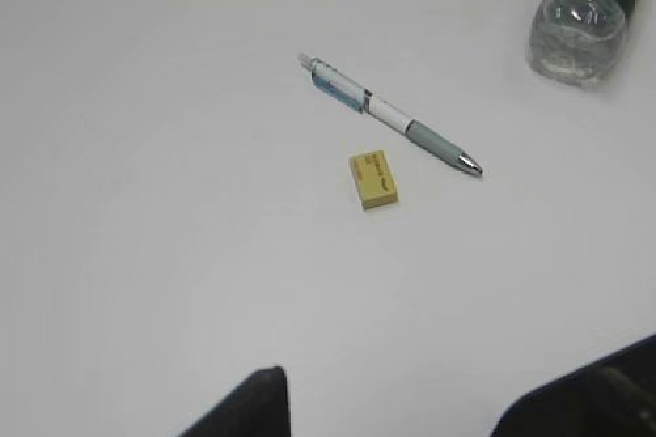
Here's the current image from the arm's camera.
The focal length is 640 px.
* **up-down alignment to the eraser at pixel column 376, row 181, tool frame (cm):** 3.0 down
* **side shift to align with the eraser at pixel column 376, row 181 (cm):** 2.9 to the left
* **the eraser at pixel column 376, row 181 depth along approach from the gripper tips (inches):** 10.5
